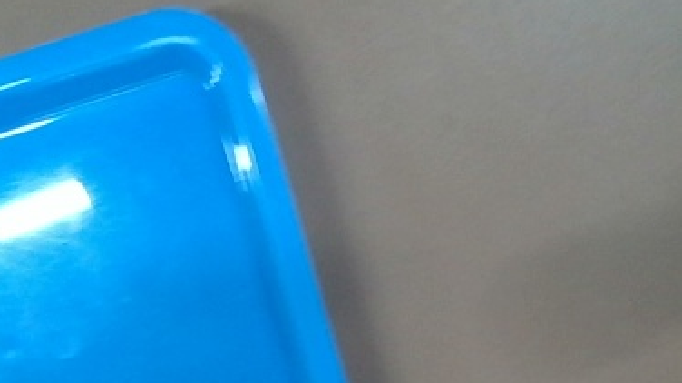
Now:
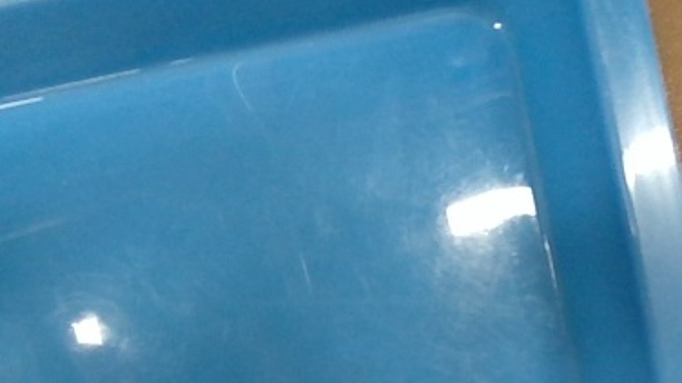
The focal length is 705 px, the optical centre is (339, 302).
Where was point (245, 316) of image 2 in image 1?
[94, 258]
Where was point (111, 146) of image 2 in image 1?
[5, 170]
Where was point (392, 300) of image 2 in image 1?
[170, 243]
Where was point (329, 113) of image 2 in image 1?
[121, 142]
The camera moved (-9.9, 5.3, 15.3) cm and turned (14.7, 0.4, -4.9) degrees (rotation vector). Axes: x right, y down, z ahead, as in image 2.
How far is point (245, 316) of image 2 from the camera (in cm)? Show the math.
Same point in image 1: (94, 258)
Lens distortion: small
Without the rotation = (94, 258) rotated by (-14.7, -0.4, 4.9) degrees = (82, 419)
Shift in x = 82 - 245 = -163 px
Pixels from centre = 82 - 339 = -257 px
Depth = (focal length * move right - pixels from centre * move ahead) / shift = (705 * (-9.9) - (-257) * 15.3) / (-163) = (-6979.5 - (-3932.1)) / (-163) = -3047.4 / (-163) = 18.7 cm
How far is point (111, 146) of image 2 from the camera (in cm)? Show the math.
Same point in image 1: (5, 170)
Lens distortion: small
Without the rotation = (5, 170) rotated by (-14.7, -0.4, 4.9) degrees = (10, 324)
Shift in y = 324 - 146 = 178 px
Pixels from centre = 324 - 302 = 22 px
Depth = (focal length * move down - pixels from centre * move ahead) / shift = (705 * 5.3 - 22 * 15.3) / 178 = (3736.5 - 336.6) / 178 = 3399.9 / 178 = 19.1 cm
